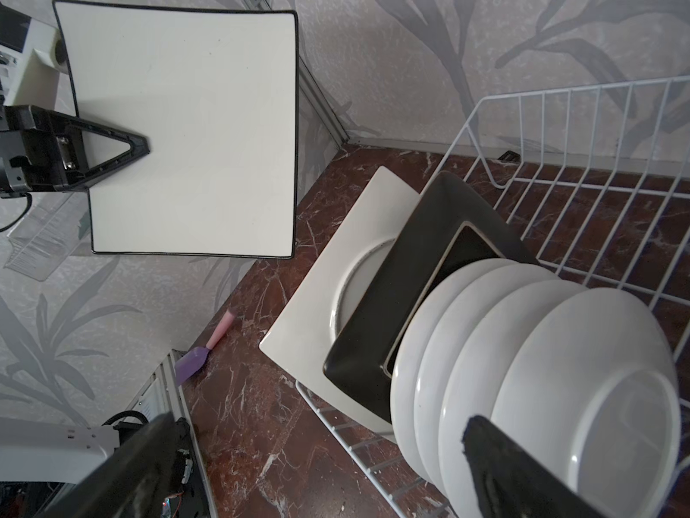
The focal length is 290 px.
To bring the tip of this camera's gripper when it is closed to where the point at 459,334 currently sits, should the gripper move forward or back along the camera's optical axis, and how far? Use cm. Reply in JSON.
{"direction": "forward", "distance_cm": 12.8}

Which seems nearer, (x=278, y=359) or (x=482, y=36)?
(x=278, y=359)

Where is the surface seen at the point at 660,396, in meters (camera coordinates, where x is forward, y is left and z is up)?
(0.217, -0.209, -0.086)

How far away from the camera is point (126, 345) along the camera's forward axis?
67.4 cm

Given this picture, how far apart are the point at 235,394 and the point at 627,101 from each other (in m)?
0.712

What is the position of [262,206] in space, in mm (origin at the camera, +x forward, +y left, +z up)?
(299, 88, 51)

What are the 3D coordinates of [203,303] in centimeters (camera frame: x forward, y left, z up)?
(76.4, 39.1, -11.5)

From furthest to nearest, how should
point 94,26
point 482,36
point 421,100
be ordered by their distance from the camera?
point 421,100, point 482,36, point 94,26

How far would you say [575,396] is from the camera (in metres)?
0.192

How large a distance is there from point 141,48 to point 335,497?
52.1 cm

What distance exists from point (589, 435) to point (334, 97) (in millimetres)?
753

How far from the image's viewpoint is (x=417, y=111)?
60.6cm

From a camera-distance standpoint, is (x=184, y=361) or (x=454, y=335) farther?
(x=184, y=361)

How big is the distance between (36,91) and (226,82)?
0.568 ft

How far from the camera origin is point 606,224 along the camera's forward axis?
0.384 metres

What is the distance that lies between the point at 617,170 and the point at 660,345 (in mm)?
284

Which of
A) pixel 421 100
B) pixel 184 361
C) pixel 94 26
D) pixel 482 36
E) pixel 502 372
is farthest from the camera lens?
pixel 184 361

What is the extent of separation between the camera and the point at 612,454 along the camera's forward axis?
0.670 ft

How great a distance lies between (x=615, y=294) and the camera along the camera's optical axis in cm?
22.2

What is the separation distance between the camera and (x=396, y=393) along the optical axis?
0.233m

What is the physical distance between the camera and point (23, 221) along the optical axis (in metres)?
0.476

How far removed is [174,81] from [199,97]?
0.087 ft

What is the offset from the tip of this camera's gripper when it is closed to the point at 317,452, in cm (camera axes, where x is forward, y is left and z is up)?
(32.3, 3.0, -21.0)

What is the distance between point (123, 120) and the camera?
26.6 centimetres

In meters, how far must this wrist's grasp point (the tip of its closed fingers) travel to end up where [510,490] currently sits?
0.054

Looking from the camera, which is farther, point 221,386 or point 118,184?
point 221,386

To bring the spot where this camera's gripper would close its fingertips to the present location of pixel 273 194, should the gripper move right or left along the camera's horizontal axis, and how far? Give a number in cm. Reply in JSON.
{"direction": "left", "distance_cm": 6.5}
